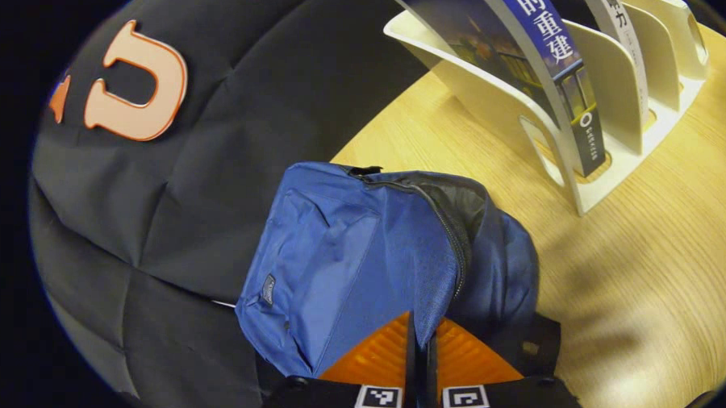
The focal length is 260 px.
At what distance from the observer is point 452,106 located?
0.384 m

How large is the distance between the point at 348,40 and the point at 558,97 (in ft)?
1.341

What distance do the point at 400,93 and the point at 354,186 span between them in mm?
339

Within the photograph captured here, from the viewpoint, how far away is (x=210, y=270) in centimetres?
64.5

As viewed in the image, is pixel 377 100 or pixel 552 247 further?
pixel 377 100

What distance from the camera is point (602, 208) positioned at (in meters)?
0.157

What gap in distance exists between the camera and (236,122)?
0.456 metres

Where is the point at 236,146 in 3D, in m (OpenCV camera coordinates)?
(-0.275, -0.137, 0.495)

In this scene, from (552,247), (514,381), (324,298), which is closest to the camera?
(514,381)

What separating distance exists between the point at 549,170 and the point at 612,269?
11.8 cm

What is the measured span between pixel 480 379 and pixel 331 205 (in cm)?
28.0

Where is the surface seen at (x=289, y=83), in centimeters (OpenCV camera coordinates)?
(-14.8, -25.4, 42.7)

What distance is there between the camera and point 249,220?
648mm

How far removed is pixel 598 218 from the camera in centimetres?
15.8

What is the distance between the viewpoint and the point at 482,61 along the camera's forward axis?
176 millimetres

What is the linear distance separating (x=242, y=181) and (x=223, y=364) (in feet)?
1.856

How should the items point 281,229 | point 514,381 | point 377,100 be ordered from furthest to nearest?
point 377,100
point 281,229
point 514,381

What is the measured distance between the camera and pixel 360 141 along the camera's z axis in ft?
1.800

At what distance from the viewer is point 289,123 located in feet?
1.638

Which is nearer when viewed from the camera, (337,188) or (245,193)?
(337,188)

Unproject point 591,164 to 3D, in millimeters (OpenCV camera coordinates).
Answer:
(201, -43, 161)

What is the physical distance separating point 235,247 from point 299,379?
69.6 cm

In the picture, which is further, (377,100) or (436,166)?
(377,100)
